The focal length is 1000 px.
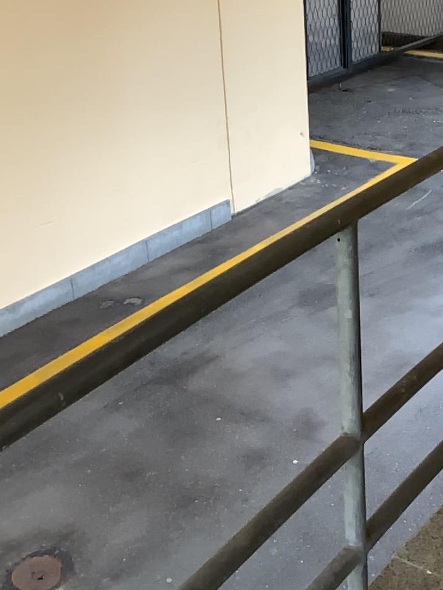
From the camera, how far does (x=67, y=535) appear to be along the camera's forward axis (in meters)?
3.94

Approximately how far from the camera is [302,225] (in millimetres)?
1642

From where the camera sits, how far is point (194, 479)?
416cm

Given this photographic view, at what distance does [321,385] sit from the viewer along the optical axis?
4.75 m

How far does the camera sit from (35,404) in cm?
124

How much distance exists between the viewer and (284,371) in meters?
4.90

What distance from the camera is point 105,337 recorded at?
1300 millimetres

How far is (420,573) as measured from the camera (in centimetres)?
224
